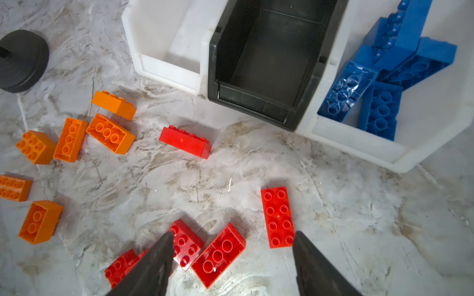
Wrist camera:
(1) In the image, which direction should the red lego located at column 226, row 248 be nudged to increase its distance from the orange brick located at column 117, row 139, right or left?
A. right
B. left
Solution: A
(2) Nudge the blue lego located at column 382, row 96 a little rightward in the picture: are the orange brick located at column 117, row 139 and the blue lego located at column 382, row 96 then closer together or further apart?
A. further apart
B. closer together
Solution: A
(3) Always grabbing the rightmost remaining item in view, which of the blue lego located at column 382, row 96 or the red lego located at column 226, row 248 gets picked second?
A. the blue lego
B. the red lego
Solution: B
